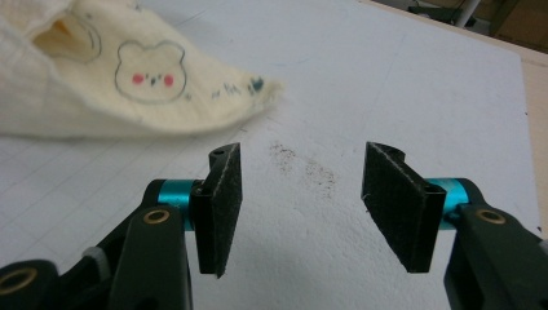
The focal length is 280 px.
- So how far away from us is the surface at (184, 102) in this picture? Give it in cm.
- 19.6 cm
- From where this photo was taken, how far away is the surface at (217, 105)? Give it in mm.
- 200 mm
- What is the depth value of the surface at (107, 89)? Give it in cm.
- 19.0 cm
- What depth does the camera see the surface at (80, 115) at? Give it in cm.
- 16.8 cm
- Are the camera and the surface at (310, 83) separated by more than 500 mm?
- no
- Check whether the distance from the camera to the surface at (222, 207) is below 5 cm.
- no
